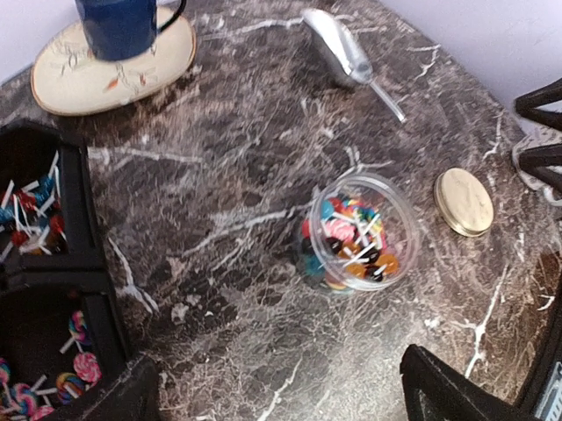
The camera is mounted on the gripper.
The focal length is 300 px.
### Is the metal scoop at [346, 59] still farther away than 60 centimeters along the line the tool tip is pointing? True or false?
False

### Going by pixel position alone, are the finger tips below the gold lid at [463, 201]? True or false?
True.

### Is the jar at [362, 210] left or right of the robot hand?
Should be right.

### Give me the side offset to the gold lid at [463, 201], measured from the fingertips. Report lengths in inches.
8.2 inches right to line up with the gold lid at [463, 201].

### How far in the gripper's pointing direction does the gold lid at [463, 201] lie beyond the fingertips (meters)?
0.212 meters forward.

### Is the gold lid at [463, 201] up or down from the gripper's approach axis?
In the tool frame, the vertical direction toward the gold lid at [463, 201] is down.

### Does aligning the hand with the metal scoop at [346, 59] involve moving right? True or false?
True

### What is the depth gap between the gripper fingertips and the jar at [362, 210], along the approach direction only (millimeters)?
Approx. 154 millimeters.

